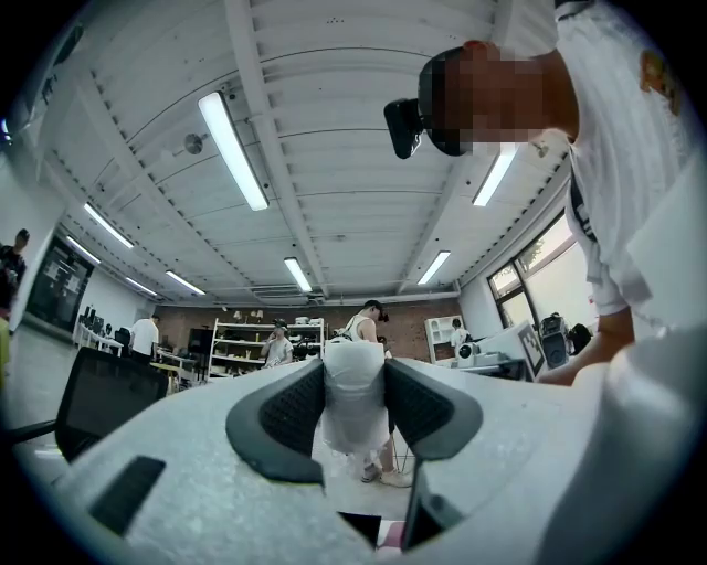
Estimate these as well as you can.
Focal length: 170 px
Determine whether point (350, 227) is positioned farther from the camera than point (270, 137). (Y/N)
Y
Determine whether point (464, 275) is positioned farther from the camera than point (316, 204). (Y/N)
Y
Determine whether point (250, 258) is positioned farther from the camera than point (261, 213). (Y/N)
Y
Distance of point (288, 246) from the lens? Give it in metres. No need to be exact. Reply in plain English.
The camera is 2.8 m from point (288, 246).
